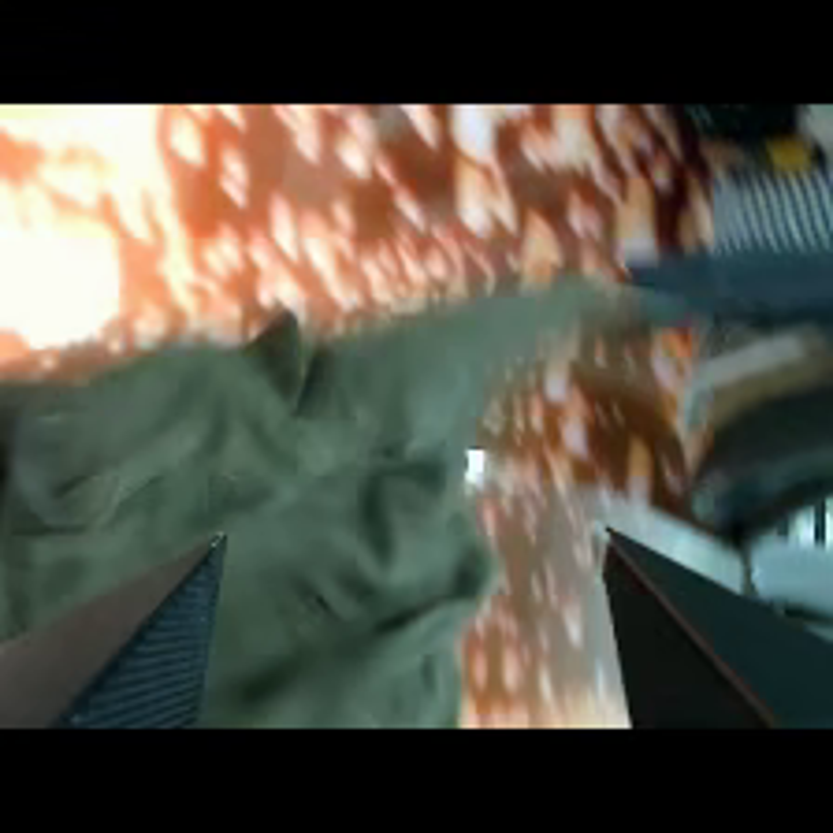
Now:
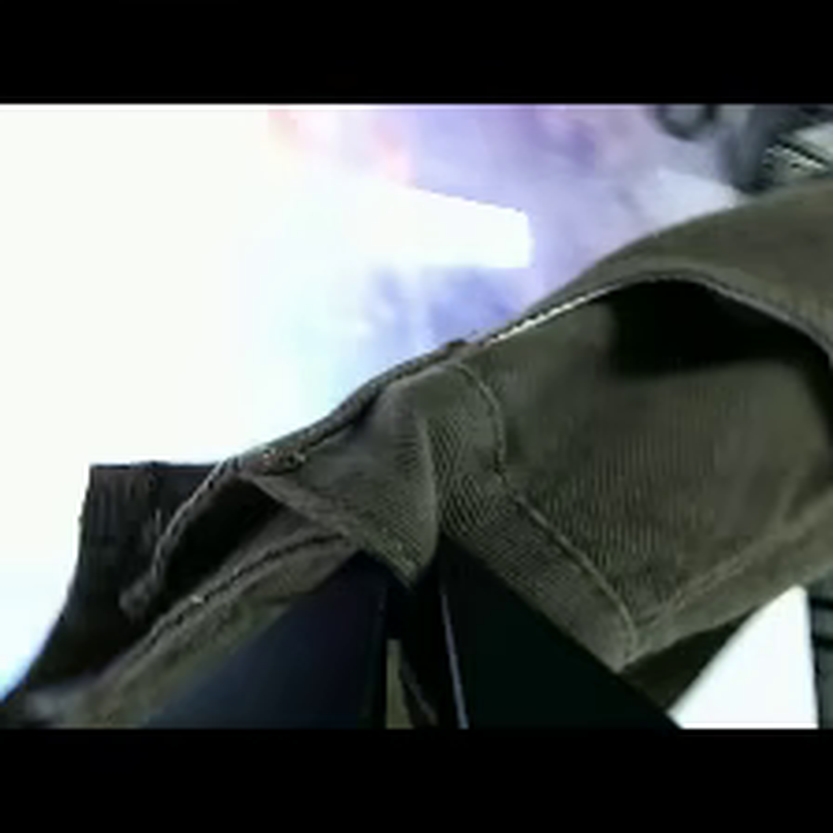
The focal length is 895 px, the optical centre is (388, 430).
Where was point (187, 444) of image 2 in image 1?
out of view
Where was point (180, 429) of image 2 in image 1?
out of view
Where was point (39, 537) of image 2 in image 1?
out of view
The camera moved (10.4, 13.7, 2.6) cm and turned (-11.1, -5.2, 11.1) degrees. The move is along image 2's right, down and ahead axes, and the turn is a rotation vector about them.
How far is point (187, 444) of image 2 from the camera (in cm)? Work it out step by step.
In image 1: out of view, so can't triangulate
Depth ≈ 44.8 cm
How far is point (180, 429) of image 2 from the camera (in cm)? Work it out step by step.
In image 1: out of view, so can't triangulate
Depth ≈ 44.6 cm
